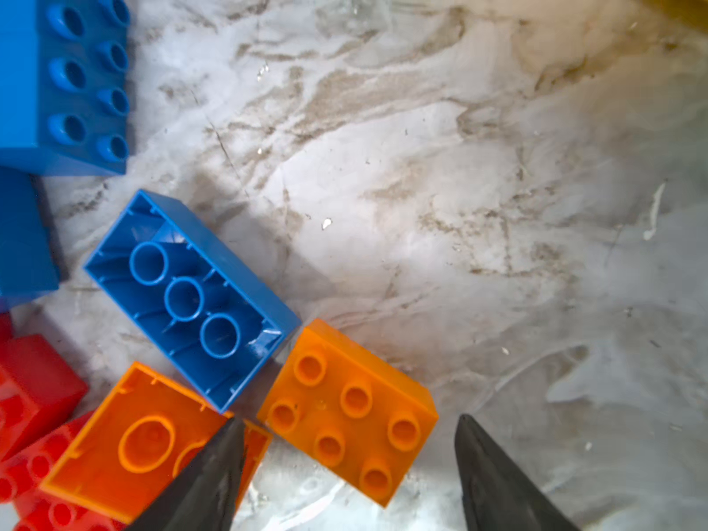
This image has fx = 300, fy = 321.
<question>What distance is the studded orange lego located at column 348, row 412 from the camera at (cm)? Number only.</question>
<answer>8.7</answer>
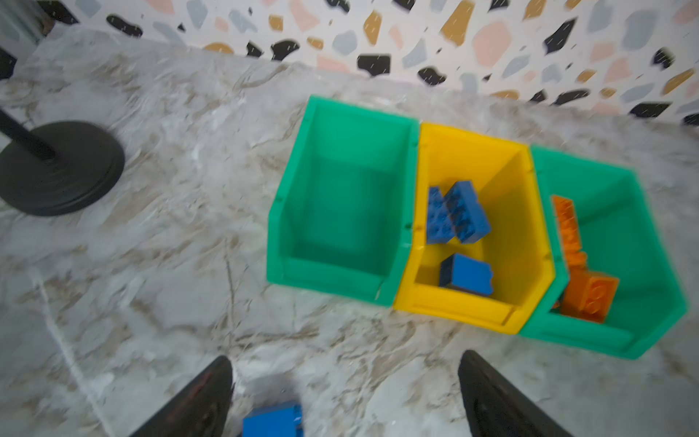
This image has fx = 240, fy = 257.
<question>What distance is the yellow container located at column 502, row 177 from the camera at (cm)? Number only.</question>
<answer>28.0</answer>
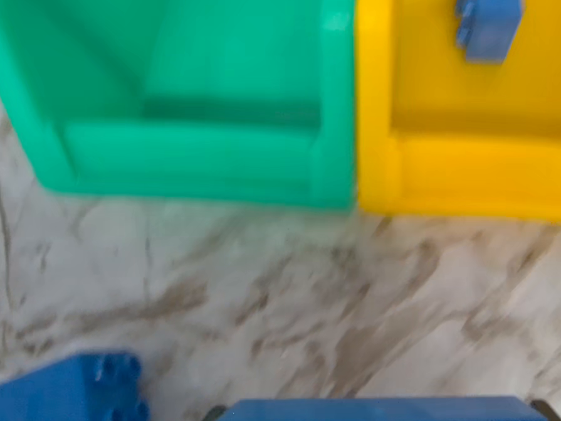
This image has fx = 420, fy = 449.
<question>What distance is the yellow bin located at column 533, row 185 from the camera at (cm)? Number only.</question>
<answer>12.8</answer>
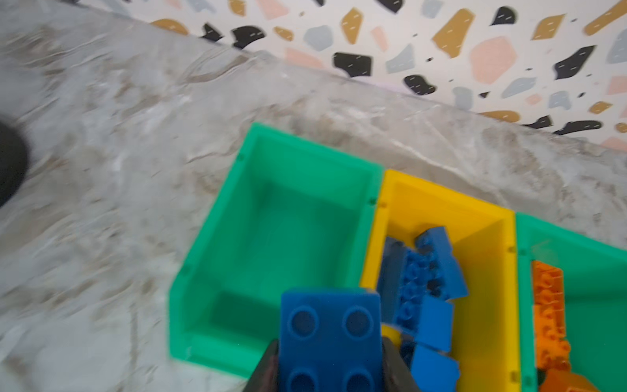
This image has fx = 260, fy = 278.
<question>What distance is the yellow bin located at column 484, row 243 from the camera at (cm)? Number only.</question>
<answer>23.4</answer>
